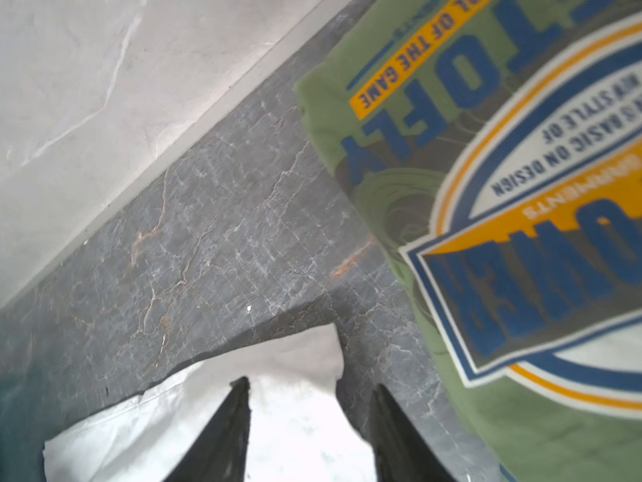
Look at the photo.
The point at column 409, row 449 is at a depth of seven centimetres.
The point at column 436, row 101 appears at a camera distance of twelve centimetres.
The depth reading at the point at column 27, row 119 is twenty-two centimetres.
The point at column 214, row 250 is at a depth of twenty-four centimetres.
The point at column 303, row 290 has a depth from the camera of twenty centimetres.
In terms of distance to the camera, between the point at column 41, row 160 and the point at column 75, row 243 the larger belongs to the point at column 75, row 243.
